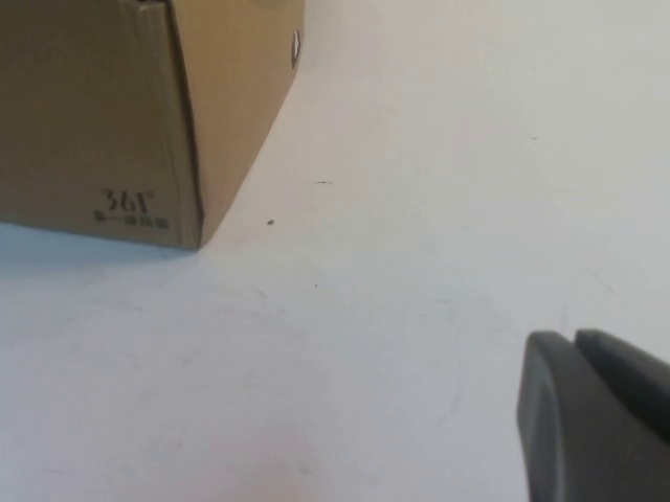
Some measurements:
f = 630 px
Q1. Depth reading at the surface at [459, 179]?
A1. In this image, the depth of the surface at [459, 179] is roughly 37.2 centimetres.

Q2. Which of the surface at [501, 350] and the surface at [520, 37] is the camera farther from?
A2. Between the surface at [501, 350] and the surface at [520, 37], the more distant from the lens is the surface at [520, 37].

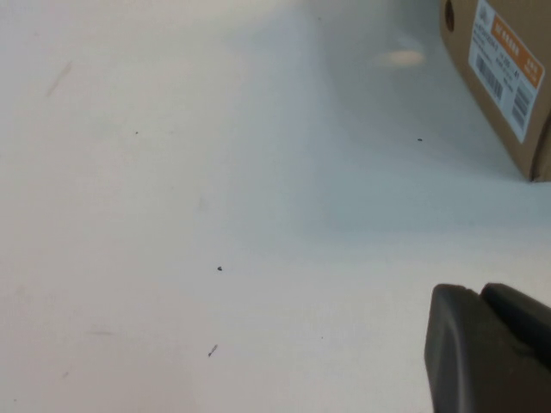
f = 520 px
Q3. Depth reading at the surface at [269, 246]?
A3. In this image, the depth of the surface at [269, 246] is roughly 29.9 centimetres.

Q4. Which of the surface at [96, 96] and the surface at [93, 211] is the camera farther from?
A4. Between the surface at [96, 96] and the surface at [93, 211], the more distant from the lens is the surface at [96, 96].

